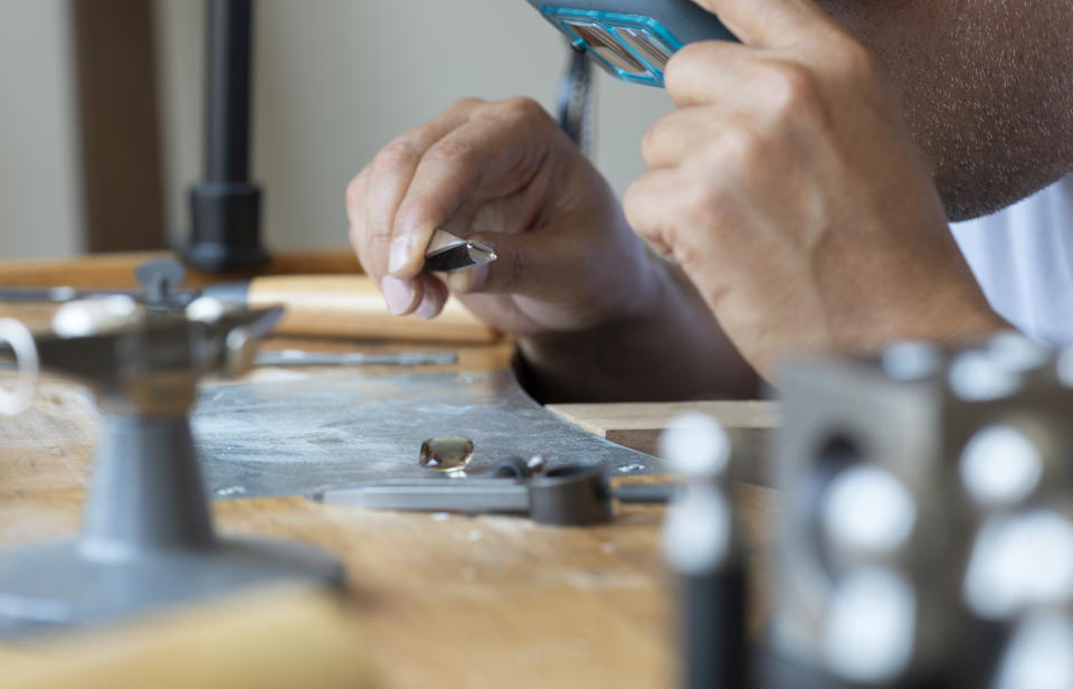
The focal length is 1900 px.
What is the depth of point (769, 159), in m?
0.775
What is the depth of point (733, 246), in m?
0.788
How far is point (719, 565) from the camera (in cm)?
52.5
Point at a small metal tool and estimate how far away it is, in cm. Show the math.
Pixel: (501, 496)
Opposite edges: (310, 496), (672, 492)
Size in the image = sqrt((672 - 310)^2 + (496 - 492)^2) = 362 px
Real size: about 13.5 cm
Distance = focal length * real size / size in the image = 1900 * 13.5 / 362 = 70.9 cm
